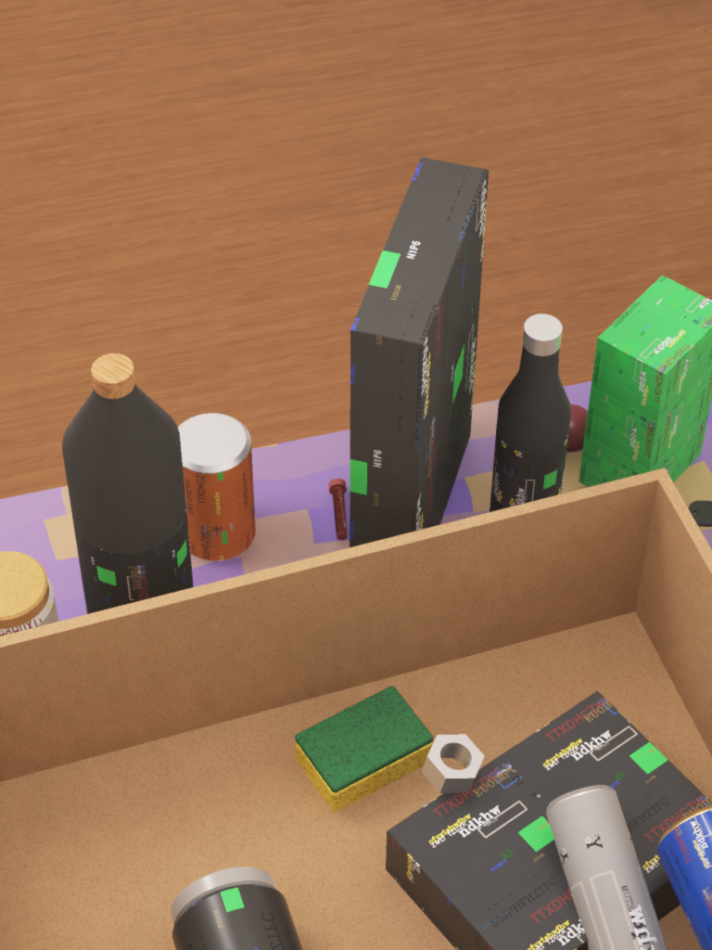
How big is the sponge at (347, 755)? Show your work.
Real size ≈ 9.7 cm
Edges: (308, 777), (418, 718)
Apparent size = √((418 − 308)² + (777 − 718)²) = 125 px
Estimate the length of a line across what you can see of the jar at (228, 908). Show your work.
Real size ≈ 8.4 cm
Edges: (171, 908), (287, 908)
Apparent size = 287 − 171 = 116 px
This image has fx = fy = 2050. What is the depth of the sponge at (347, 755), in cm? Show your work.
Distance from the camera = focal length × real size / apparent size = 2050 × 9.7 / 125 = 159.1 cm
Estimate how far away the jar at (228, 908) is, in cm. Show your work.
Distance from the camera = focal length × real size / apparent size = 2050 × 8.4 / 116 = 148.4 cm
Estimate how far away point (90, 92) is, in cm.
332.9
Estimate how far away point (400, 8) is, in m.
3.481
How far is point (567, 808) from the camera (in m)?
1.471
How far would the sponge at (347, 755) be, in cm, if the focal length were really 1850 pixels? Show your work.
Distance from the camera = focal length × real size / apparent size = 1850 × 9.7 / 125 = 143.6 cm
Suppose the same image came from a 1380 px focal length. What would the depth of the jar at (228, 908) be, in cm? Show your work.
Distance from the camera = focal length × real size / apparent size = 1380 × 8.4 / 116 = 99.9 cm
